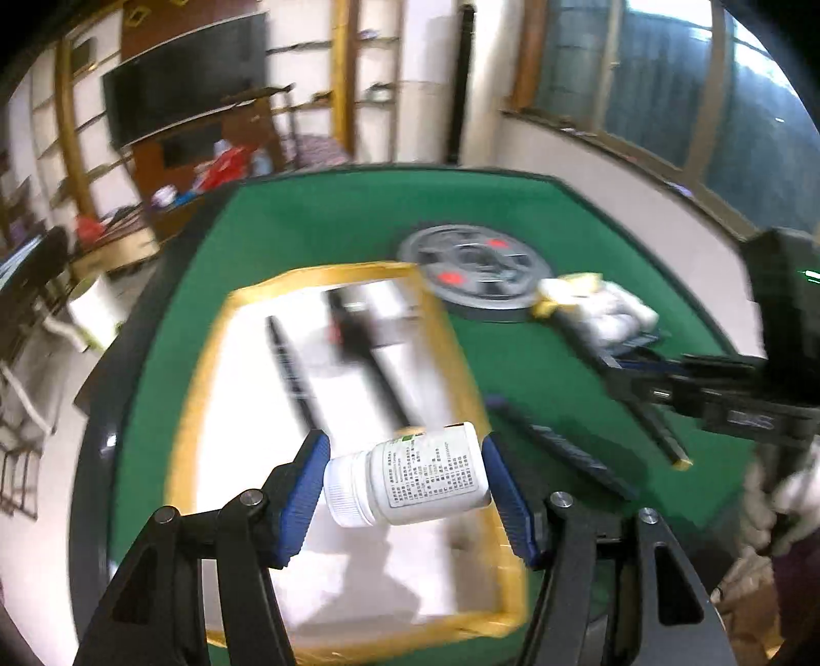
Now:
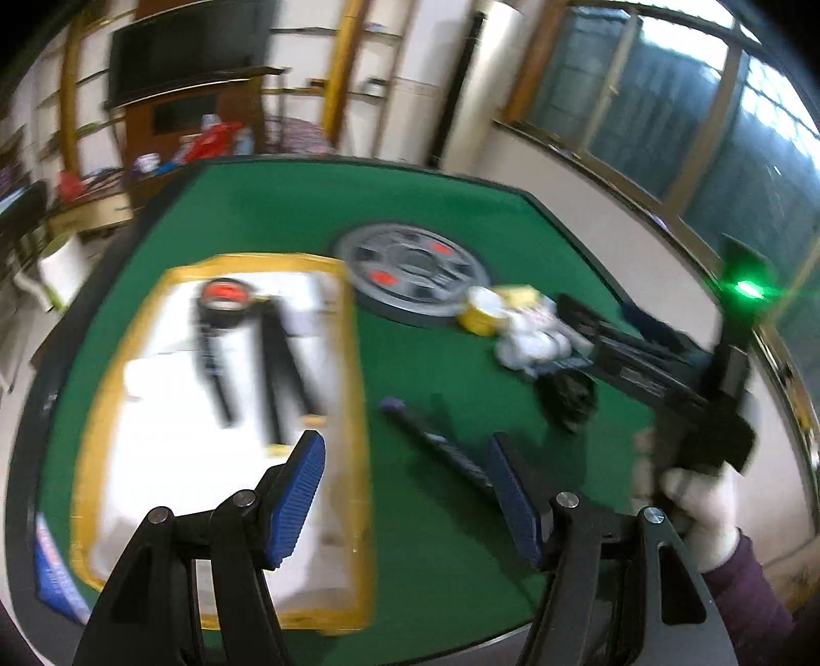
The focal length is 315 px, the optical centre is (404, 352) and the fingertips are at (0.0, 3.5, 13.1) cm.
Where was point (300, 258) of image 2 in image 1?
[372, 266]
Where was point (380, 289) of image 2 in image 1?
[450, 289]
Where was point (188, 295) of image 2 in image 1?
[258, 317]
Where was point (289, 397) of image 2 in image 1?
[391, 408]
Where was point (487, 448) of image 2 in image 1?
[591, 435]
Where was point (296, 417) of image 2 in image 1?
[398, 428]
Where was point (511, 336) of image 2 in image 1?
[586, 322]
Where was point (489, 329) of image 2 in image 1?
[564, 317]
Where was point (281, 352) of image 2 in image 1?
[372, 363]
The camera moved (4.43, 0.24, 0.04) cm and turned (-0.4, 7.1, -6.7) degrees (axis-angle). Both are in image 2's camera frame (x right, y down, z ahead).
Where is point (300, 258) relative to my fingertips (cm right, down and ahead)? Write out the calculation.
Match in image 1: (372, 266)
Lens distortion: too large to triangulate
Depth by eye ≈ 27.4 cm
Right of the camera ≈ -9.8 cm
Down from the camera ≈ -8.8 cm
From the fingertips = (right, down, depth) − fingertips = (-9.8, -8.8, 27.4) − (0.0, 3.5, 13.1) = (-9.8, -12.3, 14.3) cm
Between the fingers? no
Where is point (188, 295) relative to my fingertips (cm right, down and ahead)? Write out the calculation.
Match in image 1: (258, 317)
Lens distortion: too large to triangulate
Depth by eye ≈ 25.8 cm
Right of the camera ≈ -21.7 cm
Down from the camera ≈ -5.7 cm
From the fingertips = (right, down, depth) − fingertips = (-21.7, -5.7, 25.8) − (0.0, 3.5, 13.1) = (-21.7, -9.2, 12.7) cm
Between the fingers? no
